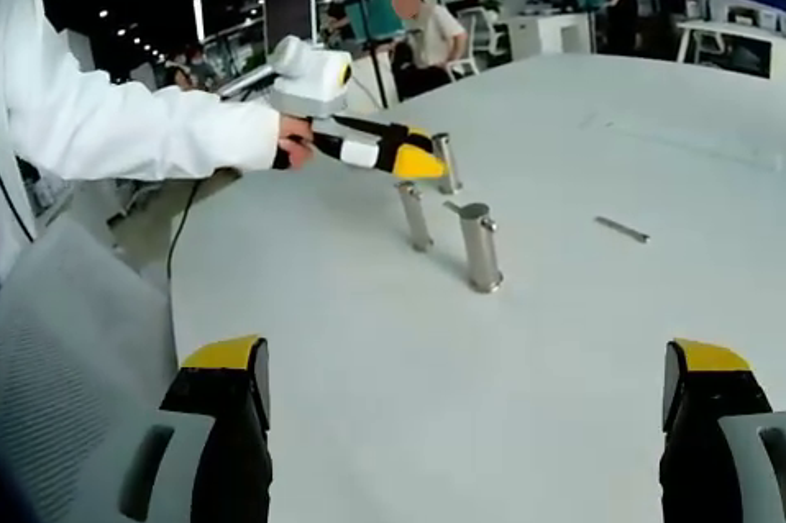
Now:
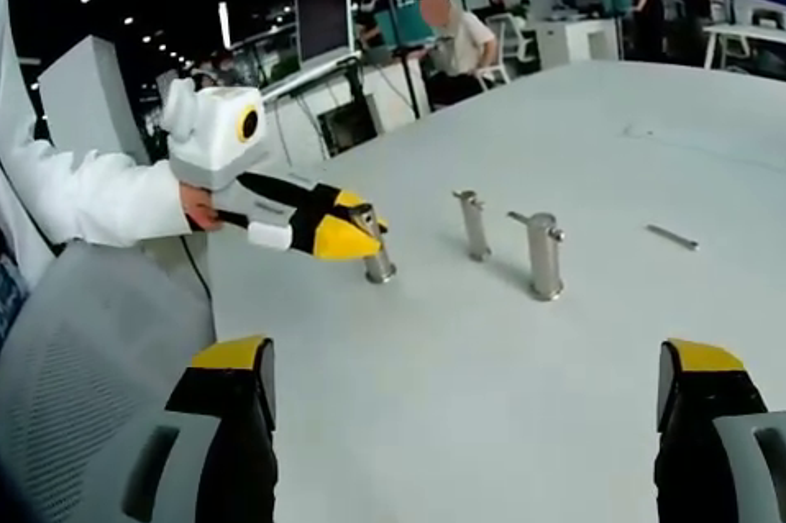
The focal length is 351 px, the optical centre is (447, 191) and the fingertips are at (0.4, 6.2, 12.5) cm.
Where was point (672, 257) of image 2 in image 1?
[624, 250]
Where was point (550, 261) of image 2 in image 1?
[486, 252]
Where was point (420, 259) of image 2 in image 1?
[367, 250]
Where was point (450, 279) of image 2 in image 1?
[394, 270]
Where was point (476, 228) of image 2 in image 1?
[417, 219]
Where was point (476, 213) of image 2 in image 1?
[415, 204]
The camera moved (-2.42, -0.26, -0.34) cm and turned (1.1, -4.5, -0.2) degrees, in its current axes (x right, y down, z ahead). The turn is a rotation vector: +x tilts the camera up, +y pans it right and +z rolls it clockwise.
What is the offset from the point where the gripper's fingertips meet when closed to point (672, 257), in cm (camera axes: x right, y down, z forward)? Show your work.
Match in image 1: (624, 250)
Lens distortion: too large to triangulate
Estimated depth ≈ 23.7 cm
Right of the camera ≈ 18.0 cm
Down from the camera ≈ 5.3 cm
From the fingertips = (right, down, depth) − fingertips = (18.0, 5.3, 23.7) − (0.4, 6.2, 12.5) = (17.6, -0.9, 11.2) cm
Between the fingers? no
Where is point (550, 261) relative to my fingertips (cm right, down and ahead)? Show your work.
Match in image 1: (486, 252)
Lens distortion: too large to triangulate
Estimated depth ≈ 22.2 cm
Right of the camera ≈ 6.8 cm
Down from the camera ≈ 4.6 cm
From the fingertips = (right, down, depth) − fingertips = (6.8, 4.6, 22.2) − (0.4, 6.2, 12.5) = (6.4, -1.6, 9.7) cm
Between the fingers? no
